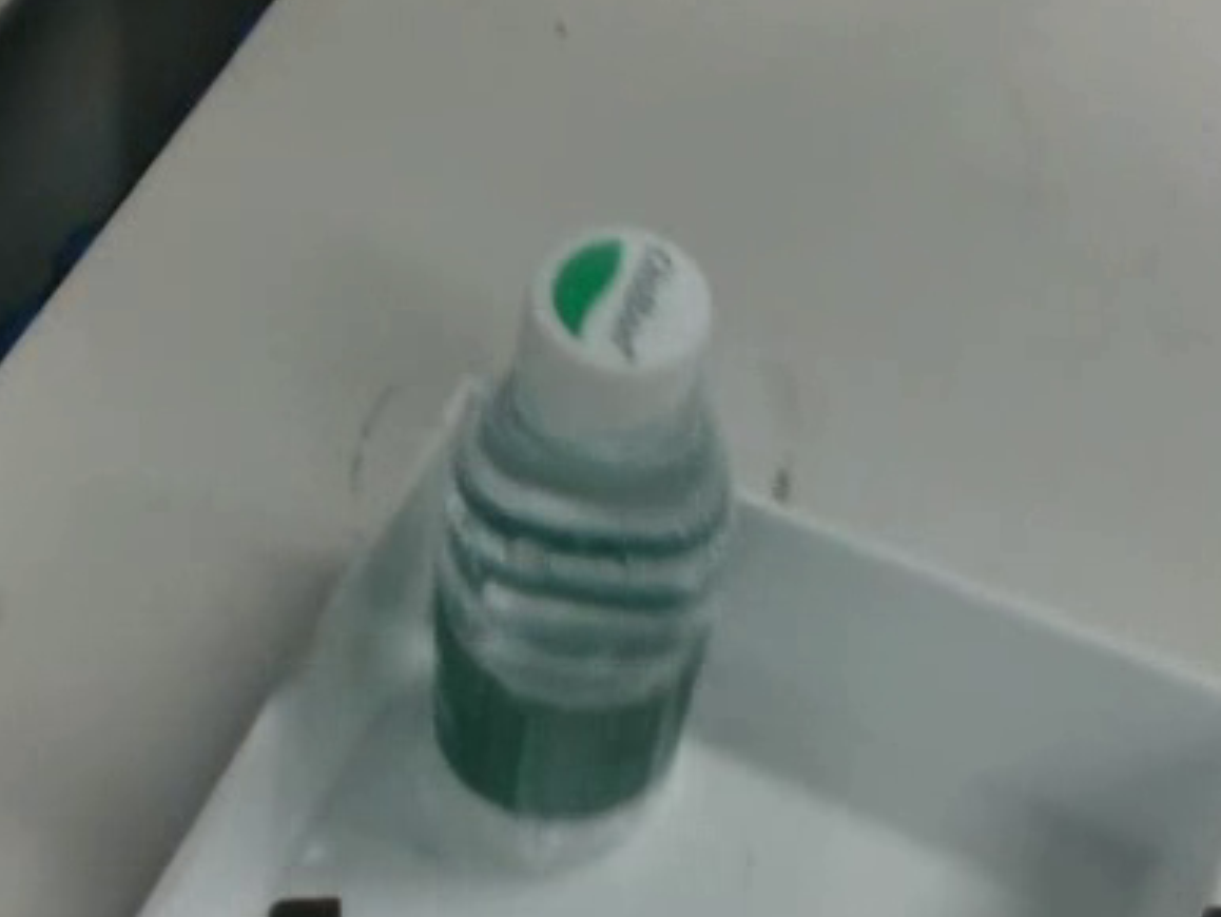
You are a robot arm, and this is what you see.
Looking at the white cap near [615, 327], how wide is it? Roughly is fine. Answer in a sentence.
The white cap near [615, 327] has a width of 3 cm.
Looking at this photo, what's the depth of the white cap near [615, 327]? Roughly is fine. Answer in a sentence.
The estimated depth of the white cap near [615, 327] from the camera is 34 cm.
